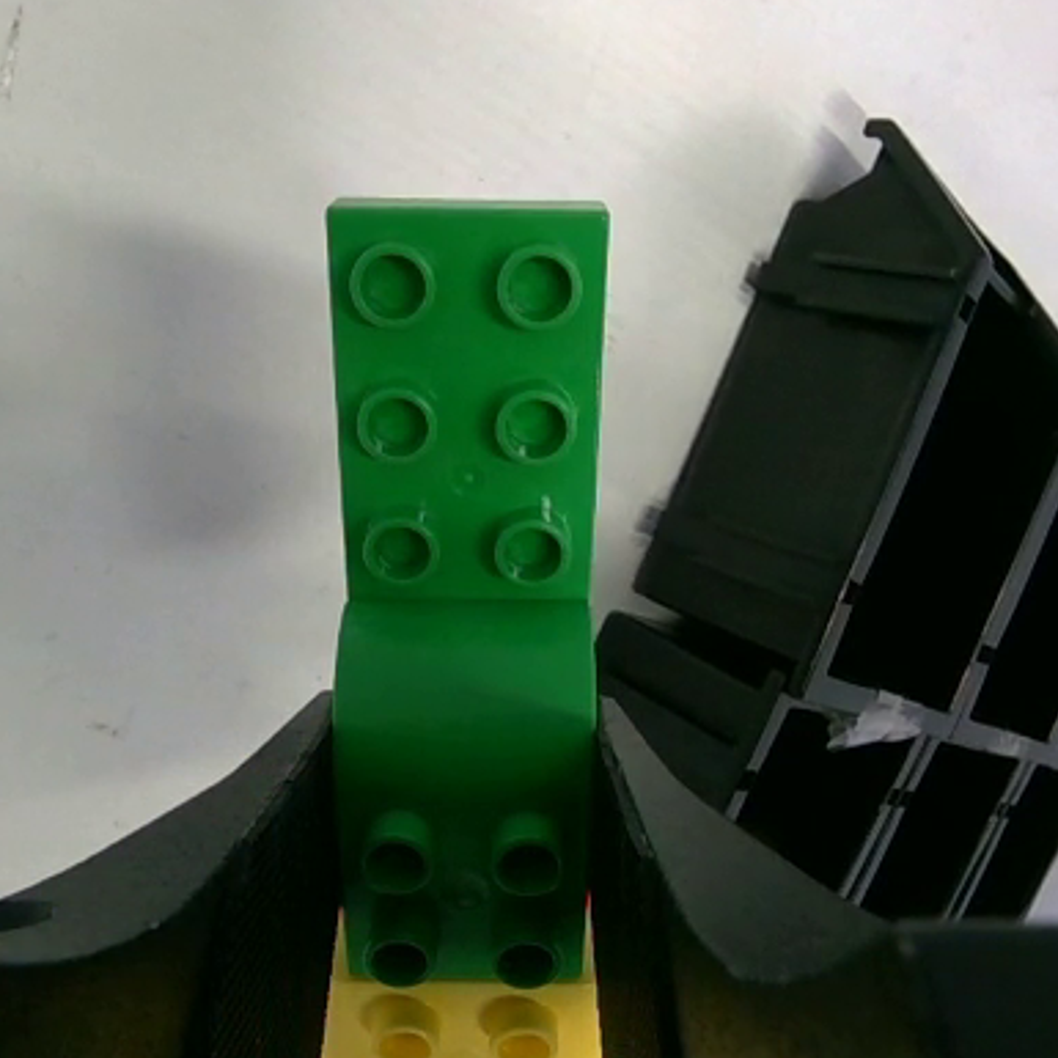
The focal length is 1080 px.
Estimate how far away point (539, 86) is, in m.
0.282
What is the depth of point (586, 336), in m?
0.122
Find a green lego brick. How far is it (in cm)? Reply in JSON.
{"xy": [468, 309], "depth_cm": 12.0}
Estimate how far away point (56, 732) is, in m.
0.260
